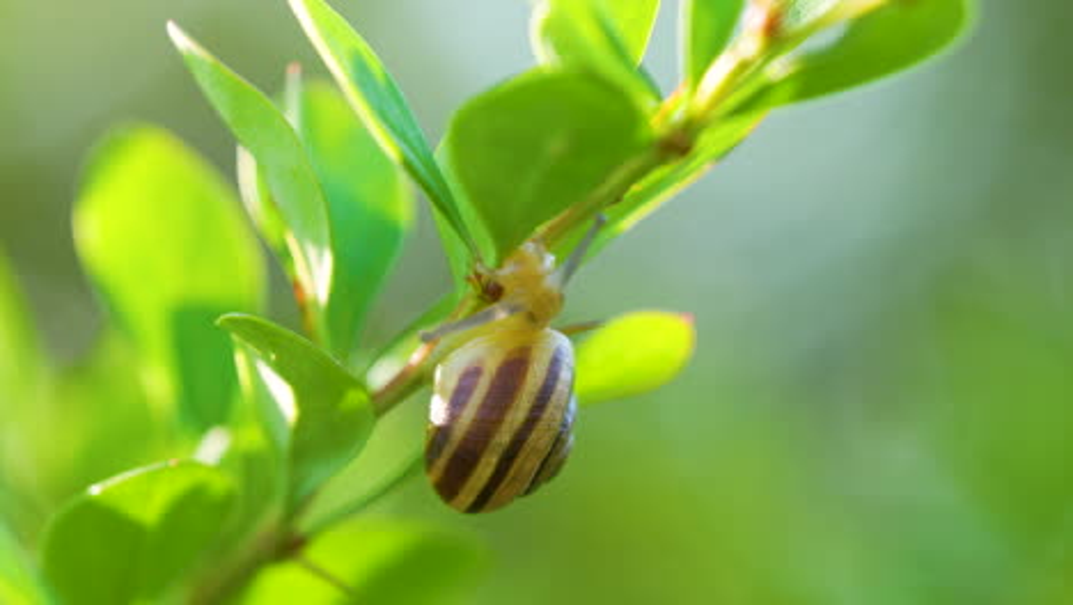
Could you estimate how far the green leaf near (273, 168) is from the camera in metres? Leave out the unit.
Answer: 0.148
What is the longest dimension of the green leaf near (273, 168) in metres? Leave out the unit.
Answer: 0.028
